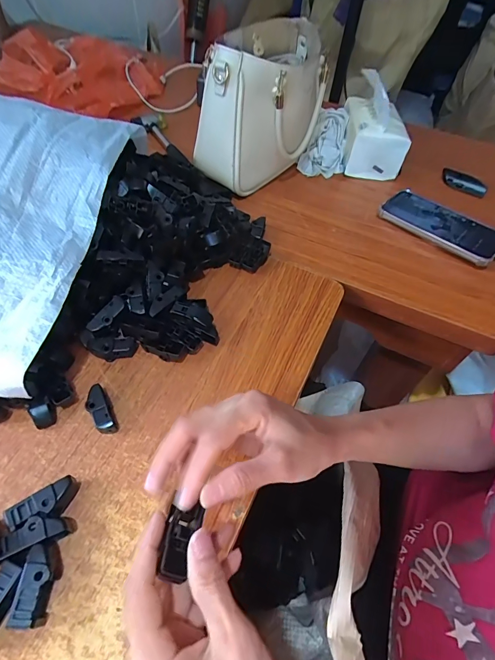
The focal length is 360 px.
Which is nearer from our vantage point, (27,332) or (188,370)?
(27,332)

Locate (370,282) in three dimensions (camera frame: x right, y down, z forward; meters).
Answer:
(0.158, -0.060, 0.463)

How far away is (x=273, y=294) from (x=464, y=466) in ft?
0.862

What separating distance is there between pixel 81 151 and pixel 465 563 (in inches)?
20.51

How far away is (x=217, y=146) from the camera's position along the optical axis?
1.625ft

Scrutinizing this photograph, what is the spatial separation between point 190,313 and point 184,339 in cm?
2.9

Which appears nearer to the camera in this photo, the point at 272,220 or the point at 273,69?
the point at 273,69

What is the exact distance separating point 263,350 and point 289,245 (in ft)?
0.574

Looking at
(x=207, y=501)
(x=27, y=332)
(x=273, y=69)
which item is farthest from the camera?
(x=273, y=69)

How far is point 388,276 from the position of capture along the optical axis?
0.470 metres

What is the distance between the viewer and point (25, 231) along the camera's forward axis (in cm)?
33.3

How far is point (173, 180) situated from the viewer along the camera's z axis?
0.505m

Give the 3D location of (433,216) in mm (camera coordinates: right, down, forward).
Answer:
(269, -164, 523)

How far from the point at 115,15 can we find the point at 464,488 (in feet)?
5.227

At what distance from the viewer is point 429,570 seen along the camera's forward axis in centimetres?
29.7

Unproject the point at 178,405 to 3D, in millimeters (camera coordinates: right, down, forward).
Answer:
(-67, 73, 350)

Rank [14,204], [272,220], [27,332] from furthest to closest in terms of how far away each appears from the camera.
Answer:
[272,220]
[14,204]
[27,332]

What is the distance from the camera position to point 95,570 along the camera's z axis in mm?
272

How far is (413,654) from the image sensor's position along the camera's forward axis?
257 millimetres

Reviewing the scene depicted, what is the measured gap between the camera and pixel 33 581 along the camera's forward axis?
24.9cm

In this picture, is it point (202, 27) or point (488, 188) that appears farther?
point (202, 27)

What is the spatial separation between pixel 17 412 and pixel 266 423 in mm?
247

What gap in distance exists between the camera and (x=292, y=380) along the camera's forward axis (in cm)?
37.5
